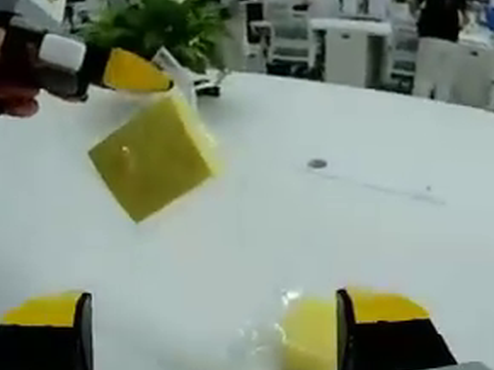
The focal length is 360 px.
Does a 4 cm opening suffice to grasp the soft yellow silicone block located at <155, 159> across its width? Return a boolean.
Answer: false
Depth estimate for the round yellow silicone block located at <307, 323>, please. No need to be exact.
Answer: 28 cm
